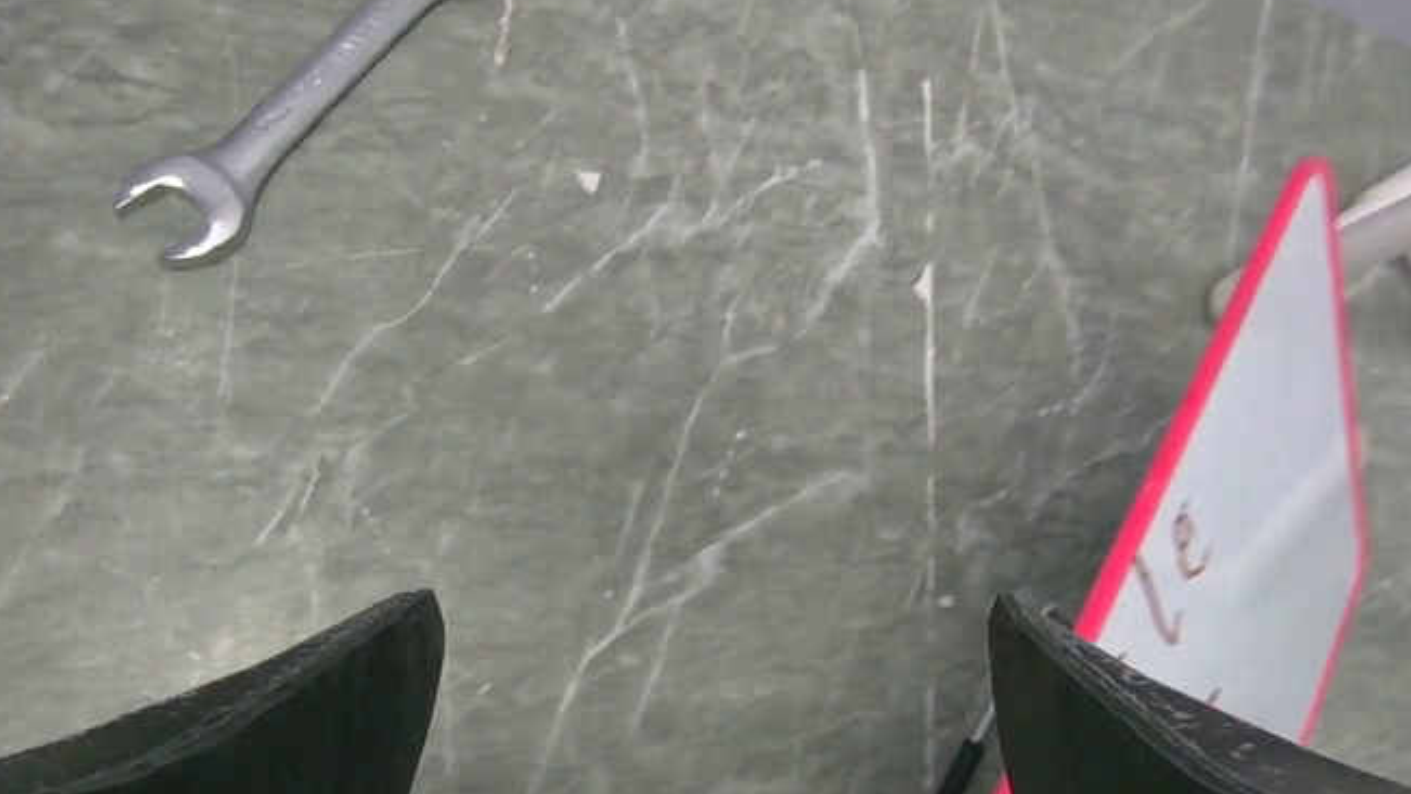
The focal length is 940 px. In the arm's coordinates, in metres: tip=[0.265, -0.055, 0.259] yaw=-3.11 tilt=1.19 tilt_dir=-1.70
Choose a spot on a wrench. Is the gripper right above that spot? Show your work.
Wrench: pixel (215, 176)
Spot straight below the gripper: (506, 705)
Error right in the picture ≈ -0.132 m
Error up in the picture ≈ 0.198 m
Picture right, in the arm's axes = (cos(yaw), sin(yaw)) = (cos(-3.11), sin(-3.11)) = (-1.000, -0.032)
Picture up, in the arm's axes = (-sin(yaw), cos(yaw)) = (0.032, -1.000)
Move = error right × picture right + error up × picture up = -0.132 × (-1.000, -0.032) + 0.198 × (0.032, -1.000) = (0.138, -0.194) m
New position = tip + move = (0.265, -0.055) + (0.138, -0.194) = (0.403, -0.249) m
Length of the move = √(0.138² + (-0.194)²) = 0.238 m
Lined up (within 0.02 m)? 0.238 ≥ 0.02, so no
